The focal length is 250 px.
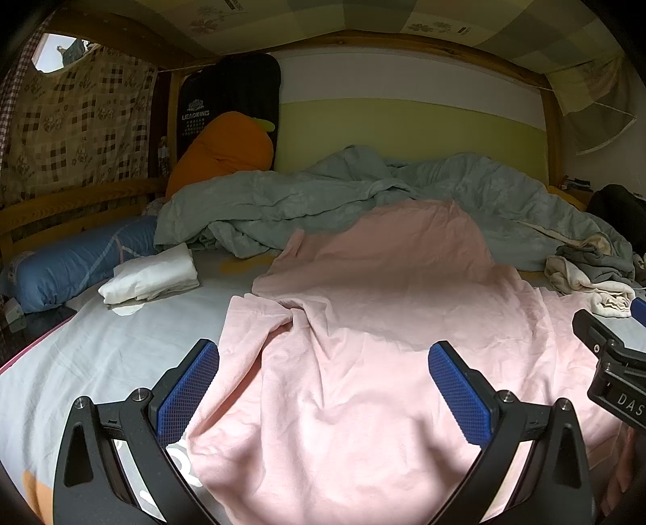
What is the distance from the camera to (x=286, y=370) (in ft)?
0.606

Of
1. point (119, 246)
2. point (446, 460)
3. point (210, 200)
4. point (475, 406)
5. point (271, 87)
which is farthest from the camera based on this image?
point (271, 87)

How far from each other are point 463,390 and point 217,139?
3.366 feet

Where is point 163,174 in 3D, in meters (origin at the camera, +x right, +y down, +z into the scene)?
(-0.756, -0.460, 0.959)

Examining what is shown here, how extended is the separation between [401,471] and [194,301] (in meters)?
0.334

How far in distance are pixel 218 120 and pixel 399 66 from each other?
834 millimetres

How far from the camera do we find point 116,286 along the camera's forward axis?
0.288 metres

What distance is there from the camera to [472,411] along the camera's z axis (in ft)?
0.203

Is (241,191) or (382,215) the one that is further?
(241,191)

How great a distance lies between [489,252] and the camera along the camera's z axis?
0.442 meters

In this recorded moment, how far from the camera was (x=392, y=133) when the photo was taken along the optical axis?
908 millimetres

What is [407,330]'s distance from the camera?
267 mm

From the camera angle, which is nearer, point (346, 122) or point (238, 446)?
point (238, 446)

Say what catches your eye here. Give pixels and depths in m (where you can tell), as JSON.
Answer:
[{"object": "grey-green duvet", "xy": [283, 202], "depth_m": 0.629}, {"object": "folded white garment", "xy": [154, 279], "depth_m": 0.322}, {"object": "bed", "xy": [101, 355]}]

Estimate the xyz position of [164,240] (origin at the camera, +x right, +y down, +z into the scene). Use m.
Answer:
(-0.396, -0.075, 0.540)

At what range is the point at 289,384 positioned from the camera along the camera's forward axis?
17.5 cm

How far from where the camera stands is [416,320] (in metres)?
0.285

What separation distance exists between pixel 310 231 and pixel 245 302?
350mm
